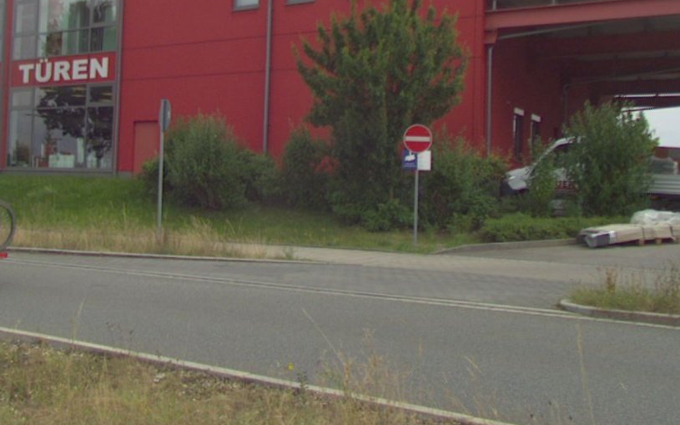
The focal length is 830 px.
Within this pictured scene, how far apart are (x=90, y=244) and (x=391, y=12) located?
10.0m

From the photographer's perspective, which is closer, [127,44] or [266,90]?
[266,90]

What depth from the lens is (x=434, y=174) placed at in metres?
20.8

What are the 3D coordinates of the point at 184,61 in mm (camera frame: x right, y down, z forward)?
(-5607, -5290, 29450)

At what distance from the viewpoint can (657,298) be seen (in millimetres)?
9683

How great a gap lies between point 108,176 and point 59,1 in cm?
802

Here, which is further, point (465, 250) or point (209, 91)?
point (209, 91)

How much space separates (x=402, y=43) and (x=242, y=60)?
9.77 metres

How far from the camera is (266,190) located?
22658 mm

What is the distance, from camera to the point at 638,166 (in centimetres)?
2160

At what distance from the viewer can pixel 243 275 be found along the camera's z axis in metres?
12.8

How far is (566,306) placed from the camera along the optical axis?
9.89m

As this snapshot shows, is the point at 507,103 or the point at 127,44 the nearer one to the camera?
the point at 507,103

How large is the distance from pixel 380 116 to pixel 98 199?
10218 millimetres

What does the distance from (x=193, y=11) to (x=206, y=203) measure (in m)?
9.76

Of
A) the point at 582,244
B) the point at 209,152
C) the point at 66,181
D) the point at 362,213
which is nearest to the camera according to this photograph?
the point at 582,244

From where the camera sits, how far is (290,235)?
20249 millimetres

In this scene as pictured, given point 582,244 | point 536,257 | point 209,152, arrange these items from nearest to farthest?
point 536,257
point 582,244
point 209,152

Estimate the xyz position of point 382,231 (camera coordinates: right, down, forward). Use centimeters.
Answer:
(94, 42, 2020)

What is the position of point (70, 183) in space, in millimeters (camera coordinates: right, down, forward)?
(-9744, -979, 29109)

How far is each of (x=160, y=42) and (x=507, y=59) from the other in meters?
12.1

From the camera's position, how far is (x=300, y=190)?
2232cm

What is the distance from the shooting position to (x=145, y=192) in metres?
26.0
